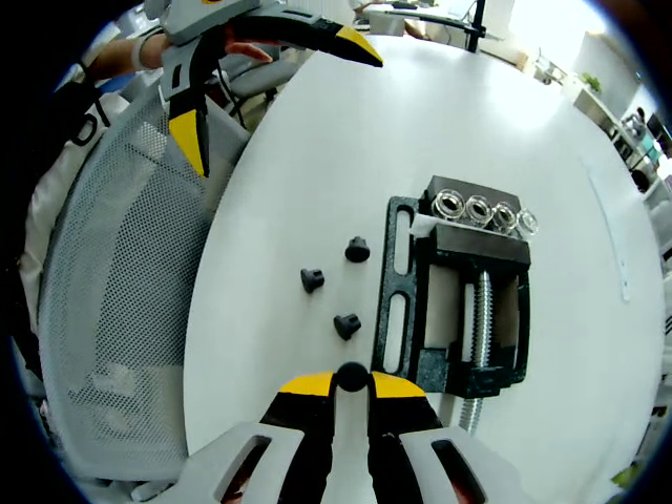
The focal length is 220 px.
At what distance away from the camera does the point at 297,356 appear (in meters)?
0.158

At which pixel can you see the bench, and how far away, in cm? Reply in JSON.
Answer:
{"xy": [316, 158], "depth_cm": 21.4}

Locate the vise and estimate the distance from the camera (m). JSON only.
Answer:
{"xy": [478, 253], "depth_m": 0.128}

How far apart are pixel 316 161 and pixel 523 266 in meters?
0.213

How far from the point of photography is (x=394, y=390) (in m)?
0.085

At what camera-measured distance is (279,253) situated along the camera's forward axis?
18.4 centimetres

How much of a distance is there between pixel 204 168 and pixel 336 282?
5.20 inches

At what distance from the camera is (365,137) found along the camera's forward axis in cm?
22.0

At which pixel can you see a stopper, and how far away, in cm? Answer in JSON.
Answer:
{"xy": [352, 374], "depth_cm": 11.3}

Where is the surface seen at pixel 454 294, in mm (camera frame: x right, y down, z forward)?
(75, 20, 142)

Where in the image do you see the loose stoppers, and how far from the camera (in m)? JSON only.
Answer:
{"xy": [347, 327], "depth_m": 0.151}

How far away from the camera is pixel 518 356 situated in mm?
133

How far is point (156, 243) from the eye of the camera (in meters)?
0.175

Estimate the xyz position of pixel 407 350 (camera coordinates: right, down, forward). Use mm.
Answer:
(44, 60, 146)

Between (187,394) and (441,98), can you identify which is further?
(441,98)

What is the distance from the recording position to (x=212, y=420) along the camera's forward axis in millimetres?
141

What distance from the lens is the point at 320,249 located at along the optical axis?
0.183 metres

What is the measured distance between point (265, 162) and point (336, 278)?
0.159 meters

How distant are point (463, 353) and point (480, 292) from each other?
0.042 m

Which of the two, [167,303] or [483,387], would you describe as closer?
[483,387]
